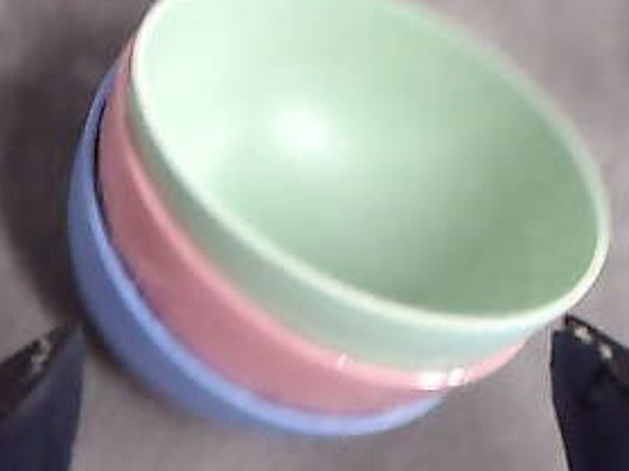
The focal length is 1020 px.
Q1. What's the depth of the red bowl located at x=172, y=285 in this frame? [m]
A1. 0.268 metres

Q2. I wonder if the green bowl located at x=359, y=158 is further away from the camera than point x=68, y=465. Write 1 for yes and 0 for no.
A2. 1

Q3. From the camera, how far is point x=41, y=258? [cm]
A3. 35.5 centimetres

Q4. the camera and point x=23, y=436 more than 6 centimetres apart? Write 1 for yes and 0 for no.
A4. 1

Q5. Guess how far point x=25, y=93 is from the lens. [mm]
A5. 379 millimetres

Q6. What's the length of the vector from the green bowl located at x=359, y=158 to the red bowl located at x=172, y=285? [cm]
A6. 13.4 centimetres

